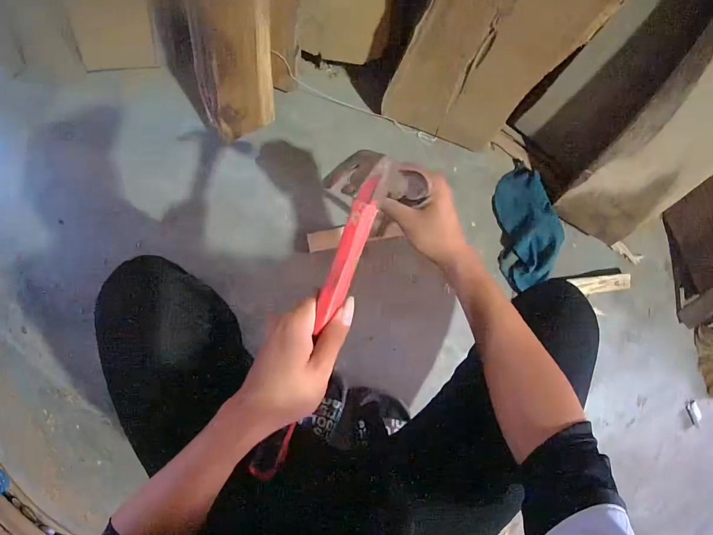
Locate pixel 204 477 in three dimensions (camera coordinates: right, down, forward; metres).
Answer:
(-0.125, 0.180, 0.258)

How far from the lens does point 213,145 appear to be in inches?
26.94

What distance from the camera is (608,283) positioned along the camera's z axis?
673 millimetres

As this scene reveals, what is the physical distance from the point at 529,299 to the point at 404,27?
0.445 meters

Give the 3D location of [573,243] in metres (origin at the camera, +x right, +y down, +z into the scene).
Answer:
(0.463, -0.058, 0.681)

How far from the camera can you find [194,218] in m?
0.694

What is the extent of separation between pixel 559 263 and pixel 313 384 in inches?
24.98

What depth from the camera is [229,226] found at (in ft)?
2.259

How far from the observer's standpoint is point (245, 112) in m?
0.599

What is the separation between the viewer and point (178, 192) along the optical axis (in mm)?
688

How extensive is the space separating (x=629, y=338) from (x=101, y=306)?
3.355 ft

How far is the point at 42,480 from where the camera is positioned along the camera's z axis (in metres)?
0.659

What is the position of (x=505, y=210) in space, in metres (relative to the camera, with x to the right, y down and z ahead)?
(0.302, -0.116, 0.693)

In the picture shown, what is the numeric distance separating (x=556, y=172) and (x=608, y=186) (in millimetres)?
115

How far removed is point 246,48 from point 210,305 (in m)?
0.393

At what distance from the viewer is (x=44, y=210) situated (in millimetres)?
696

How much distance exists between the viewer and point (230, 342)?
392 mm
